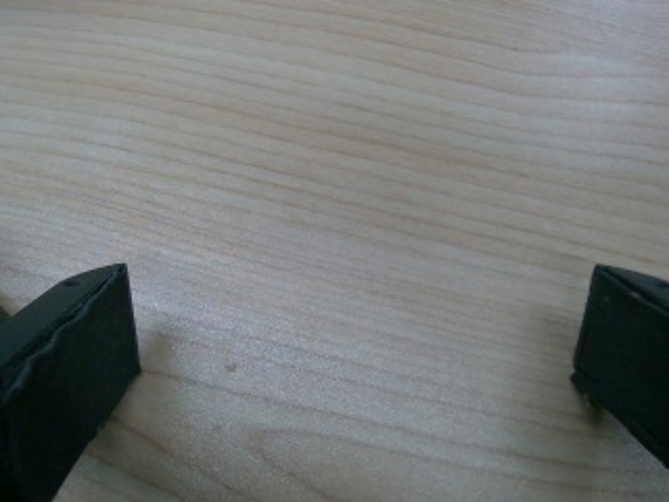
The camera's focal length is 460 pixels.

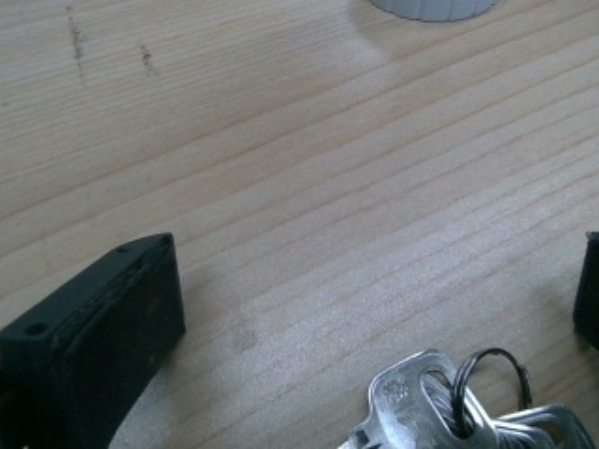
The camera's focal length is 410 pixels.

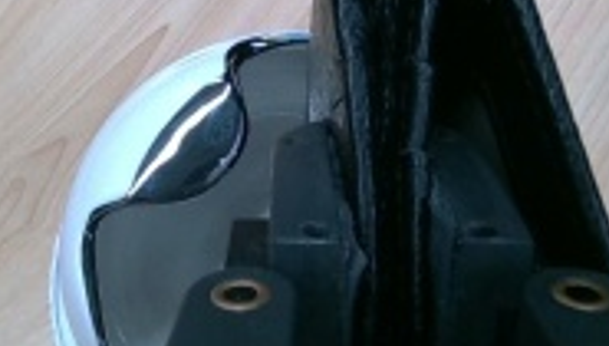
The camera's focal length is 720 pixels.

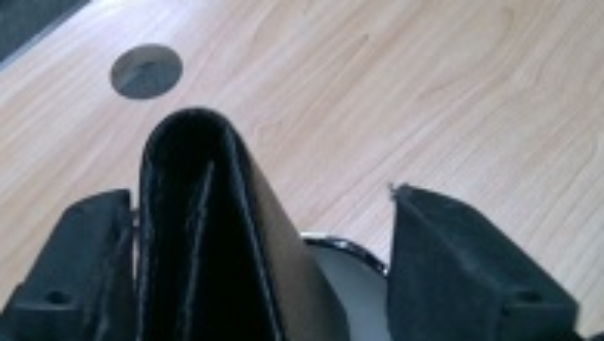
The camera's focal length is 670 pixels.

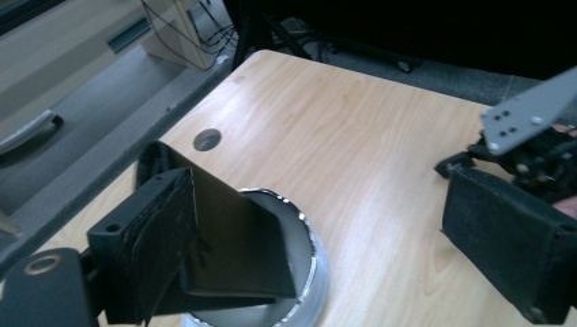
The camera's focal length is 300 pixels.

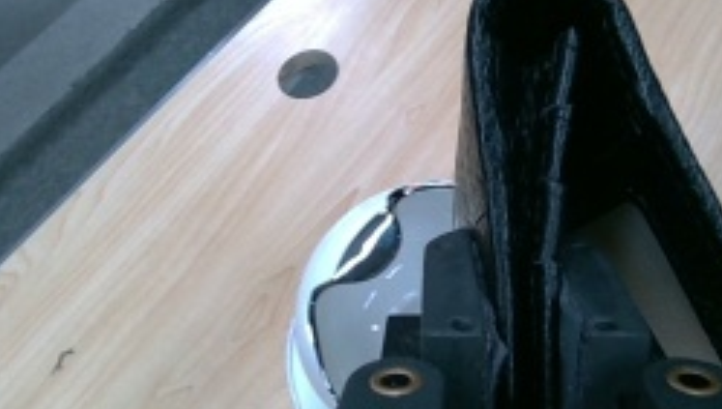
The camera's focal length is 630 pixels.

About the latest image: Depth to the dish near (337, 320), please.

28.9 cm or so.

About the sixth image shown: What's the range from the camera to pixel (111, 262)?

I'd say 46.8 cm.

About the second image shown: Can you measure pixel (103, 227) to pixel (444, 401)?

approx 9.3 cm

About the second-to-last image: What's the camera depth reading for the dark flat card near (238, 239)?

The depth is 21.4 cm.

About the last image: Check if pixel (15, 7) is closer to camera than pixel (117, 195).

no

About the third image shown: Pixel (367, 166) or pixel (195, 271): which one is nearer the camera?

That would be pixel (367, 166).

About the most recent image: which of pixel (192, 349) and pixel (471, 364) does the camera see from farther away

It's pixel (192, 349).

